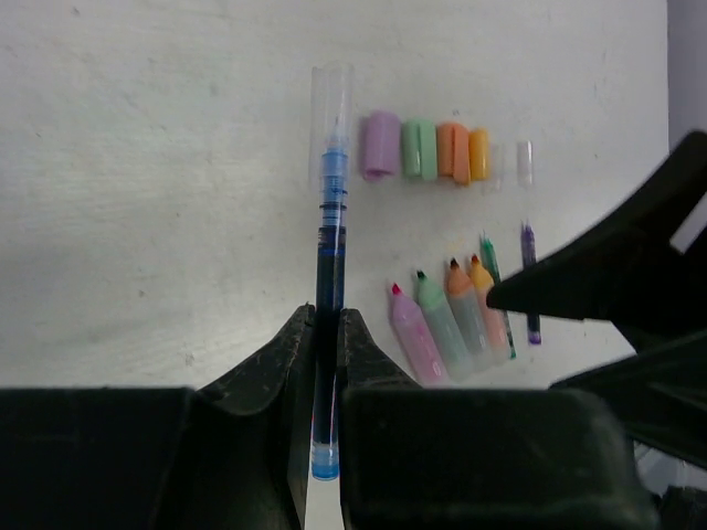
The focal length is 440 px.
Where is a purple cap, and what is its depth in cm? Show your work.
Pixel: (381, 157)
Edge pixels: (381, 177), (383, 112)
Size in the image = √((383 − 381)² + (177 − 112)²) = 65 px
Real size ≈ 4.3 cm
Distance from the camera = focal length × real size / size in the image = 440 × 4.3 / 65 = 29.1 cm
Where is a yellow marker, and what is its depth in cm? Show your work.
Pixel: (479, 151)
Edge pixels: (477, 129), (481, 179)
Size in the image = √((481 − 477)² + (179 − 129)²) = 50 px
Real size ≈ 3.9 cm
Distance from the camera = focal length × real size / size in the image = 440 × 3.9 / 50 = 34.3 cm
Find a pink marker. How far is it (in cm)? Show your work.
Pixel: (411, 328)
Edge pixels: (400, 341), (428, 330)
Size in the image = √((428 − 400)² + (341 − 330)²) = 30 px
Real size ≈ 2.3 cm
Distance from the camera = focal length × real size / size in the image = 440 × 2.3 / 30 = 33.7 cm
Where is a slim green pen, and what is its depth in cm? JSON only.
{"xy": [489, 262], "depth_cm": 37.2}
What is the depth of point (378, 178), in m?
0.308
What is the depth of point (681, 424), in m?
0.160
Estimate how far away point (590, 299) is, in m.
0.218
